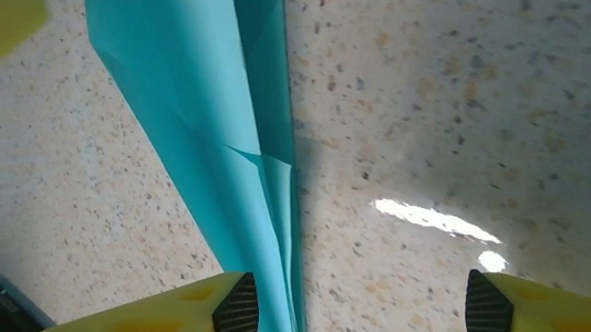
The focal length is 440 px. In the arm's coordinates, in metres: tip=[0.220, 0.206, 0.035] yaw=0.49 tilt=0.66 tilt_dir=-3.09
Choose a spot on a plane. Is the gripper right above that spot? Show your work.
Plane: at (177, 62)
Where the gripper would land: (423, 244)
Offset right in the picture ≈ -0.074 m
Offset up in the picture ≈ 0.048 m
Picture right, in the arm's axes = (cos(yaw), sin(yaw)) = (cos(0.49), sin(0.49)) = (0.882, 0.471)
Picture up, in the arm's axes = (-sin(yaw), cos(yaw)) = (-0.471, 0.882)
Move = offset right · picture right + offset up · picture up = -0.074 · (0.882, 0.471) + 0.048 · (-0.471, 0.882) = (-0.088, 0.007) m
Target = tip + move = (0.220, 0.206) + (-0.088, 0.007) = (0.132, 0.213) m
Length of the move = √((-0.088)² + 0.007²) = 0.088 m
Lined up (within 0.02 m)? 0.088 ≥ 0.02, so no
